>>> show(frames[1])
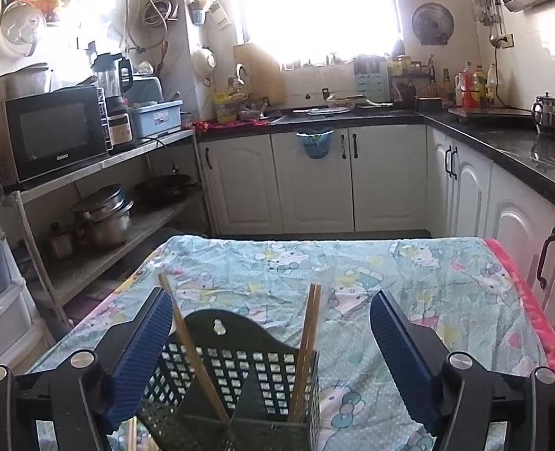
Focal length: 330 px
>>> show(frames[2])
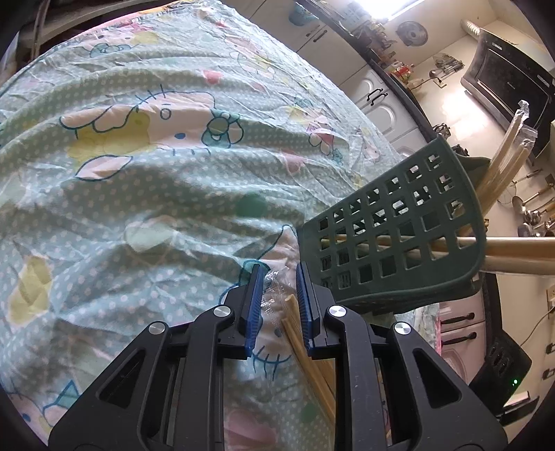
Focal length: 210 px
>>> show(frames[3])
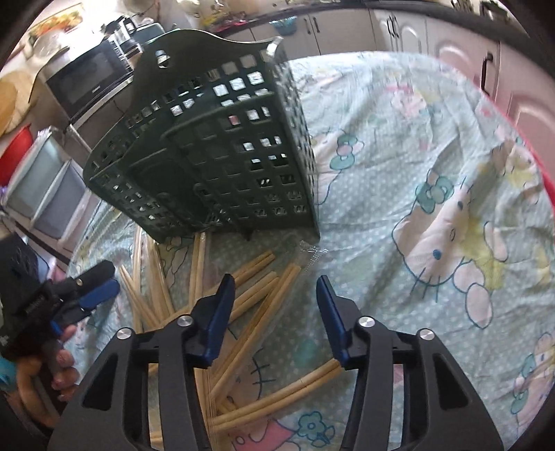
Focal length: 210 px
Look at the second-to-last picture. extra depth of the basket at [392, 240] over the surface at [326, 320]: 2.2 centimeters
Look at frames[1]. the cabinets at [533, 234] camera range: 52.4 centimeters
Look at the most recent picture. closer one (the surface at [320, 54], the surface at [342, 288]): the surface at [342, 288]
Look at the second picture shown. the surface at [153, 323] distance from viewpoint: 6.6 centimeters
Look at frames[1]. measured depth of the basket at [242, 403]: 24.7 centimeters
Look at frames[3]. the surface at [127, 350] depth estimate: 5.4 centimeters
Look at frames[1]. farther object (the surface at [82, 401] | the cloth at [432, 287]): the cloth at [432, 287]
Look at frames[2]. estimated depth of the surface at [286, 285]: 13.3 centimeters
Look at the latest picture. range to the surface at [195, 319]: 8.0 centimeters
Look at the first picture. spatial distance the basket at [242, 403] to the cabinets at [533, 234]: 64.1 centimeters
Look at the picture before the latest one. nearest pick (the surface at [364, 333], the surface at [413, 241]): the surface at [364, 333]
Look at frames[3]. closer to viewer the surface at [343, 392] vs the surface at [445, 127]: the surface at [343, 392]
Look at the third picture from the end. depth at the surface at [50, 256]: 111.2 centimeters
